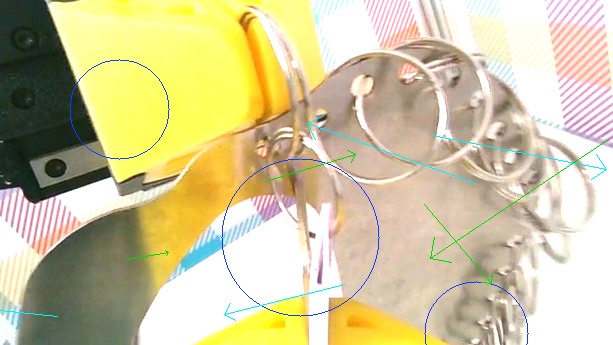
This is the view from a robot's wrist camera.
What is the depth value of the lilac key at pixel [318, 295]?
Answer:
~2.9 inches
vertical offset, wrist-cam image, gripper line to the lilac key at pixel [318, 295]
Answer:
0.8 inches up
